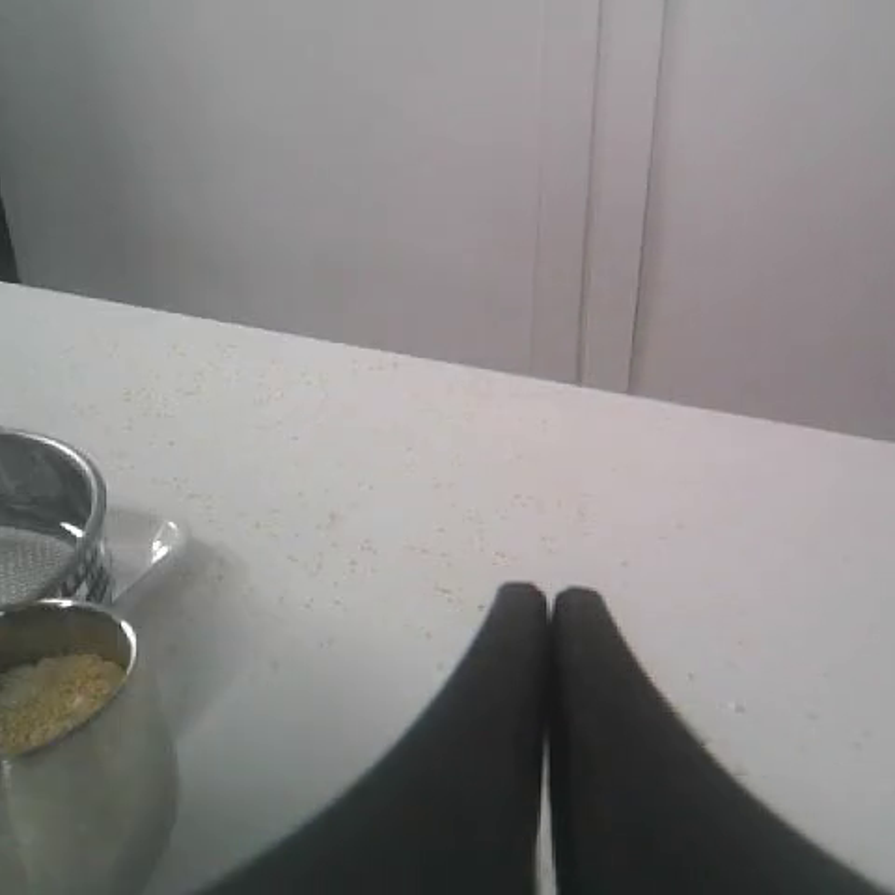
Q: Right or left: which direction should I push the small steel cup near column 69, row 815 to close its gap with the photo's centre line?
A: right
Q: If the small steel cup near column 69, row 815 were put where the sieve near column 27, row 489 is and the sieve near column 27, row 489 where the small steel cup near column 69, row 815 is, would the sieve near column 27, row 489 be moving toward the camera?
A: yes
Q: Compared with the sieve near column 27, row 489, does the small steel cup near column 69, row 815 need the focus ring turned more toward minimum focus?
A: yes
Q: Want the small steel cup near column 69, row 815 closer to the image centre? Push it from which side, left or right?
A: left
